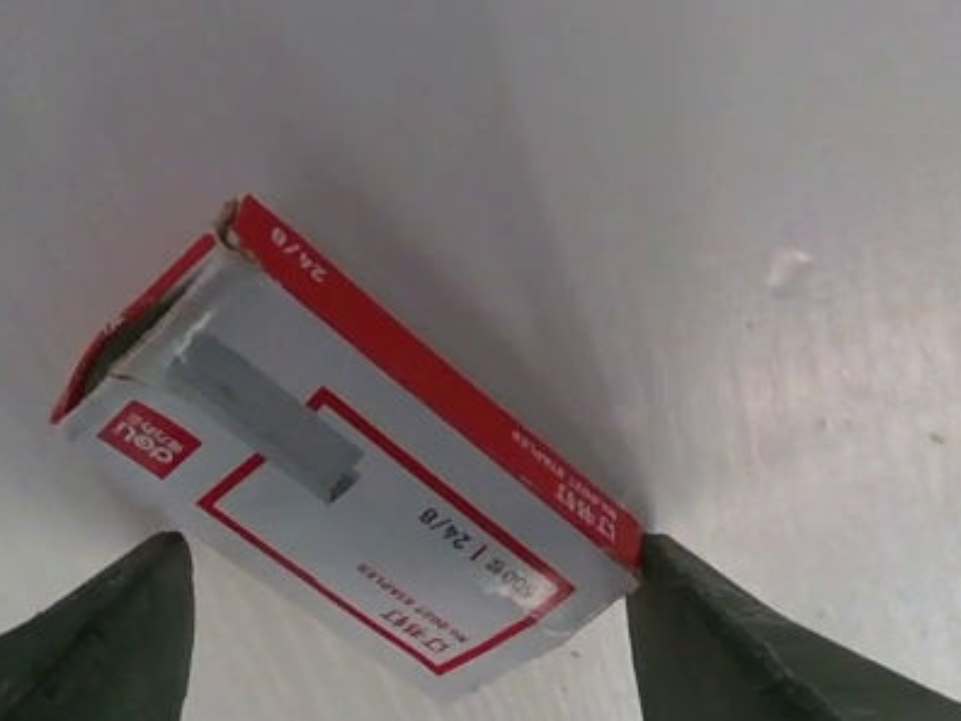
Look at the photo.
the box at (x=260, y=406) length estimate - 73 mm
